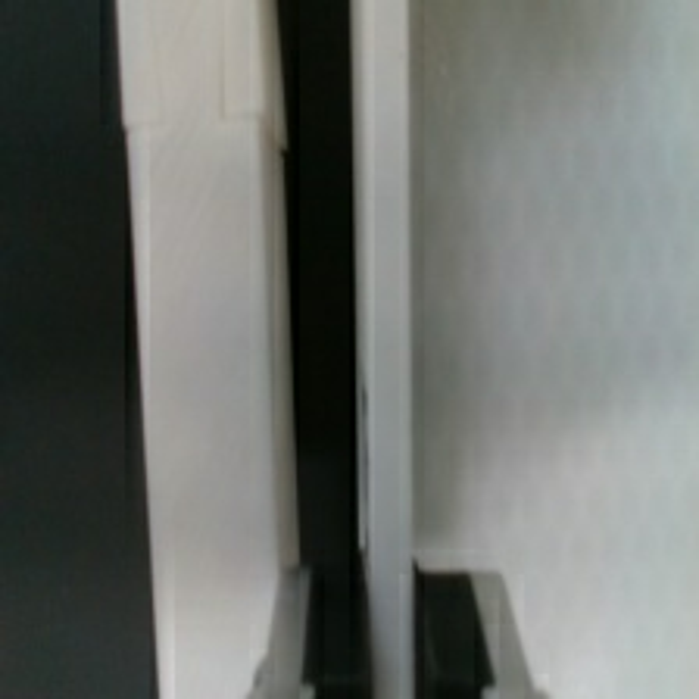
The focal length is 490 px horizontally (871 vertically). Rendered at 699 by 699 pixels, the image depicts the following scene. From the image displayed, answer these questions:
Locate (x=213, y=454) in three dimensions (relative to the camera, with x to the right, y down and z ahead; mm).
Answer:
(-23, 10, 80)

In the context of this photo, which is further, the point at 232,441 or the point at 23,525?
the point at 23,525

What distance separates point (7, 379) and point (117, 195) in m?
0.033

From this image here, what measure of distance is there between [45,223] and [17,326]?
0.014 meters

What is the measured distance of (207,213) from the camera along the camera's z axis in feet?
0.255

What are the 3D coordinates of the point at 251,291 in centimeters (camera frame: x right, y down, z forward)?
(-1.7, -0.5, 7.9)

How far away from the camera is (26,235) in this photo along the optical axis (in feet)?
0.345

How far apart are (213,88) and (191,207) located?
11 mm

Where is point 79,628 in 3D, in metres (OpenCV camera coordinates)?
(-0.062, 0.036, 0.111)

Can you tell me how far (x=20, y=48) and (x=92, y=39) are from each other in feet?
0.049

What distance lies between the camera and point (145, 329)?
0.257 ft

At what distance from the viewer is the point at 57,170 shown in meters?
0.105

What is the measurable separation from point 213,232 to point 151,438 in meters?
0.021

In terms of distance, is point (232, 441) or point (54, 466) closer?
point (232, 441)

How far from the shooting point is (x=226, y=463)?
8.1 cm

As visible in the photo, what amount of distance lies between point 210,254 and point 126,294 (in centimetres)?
4.0

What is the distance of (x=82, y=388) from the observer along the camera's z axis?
0.108 m

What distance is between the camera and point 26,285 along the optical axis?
106mm

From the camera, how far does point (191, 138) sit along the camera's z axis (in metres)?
0.077

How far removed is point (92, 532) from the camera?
11.0 centimetres
